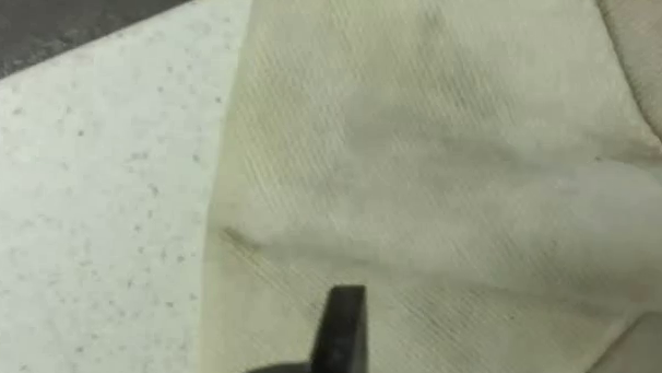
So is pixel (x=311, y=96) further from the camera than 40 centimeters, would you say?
No.
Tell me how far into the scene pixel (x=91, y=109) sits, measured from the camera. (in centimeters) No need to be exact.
~27 centimeters.
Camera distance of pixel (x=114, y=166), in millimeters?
~273 millimeters.
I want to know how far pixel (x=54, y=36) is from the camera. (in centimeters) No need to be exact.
~124 centimeters.
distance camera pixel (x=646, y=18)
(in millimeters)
~243 millimeters.
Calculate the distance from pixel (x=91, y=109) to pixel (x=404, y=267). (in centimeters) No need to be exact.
~11 centimeters.
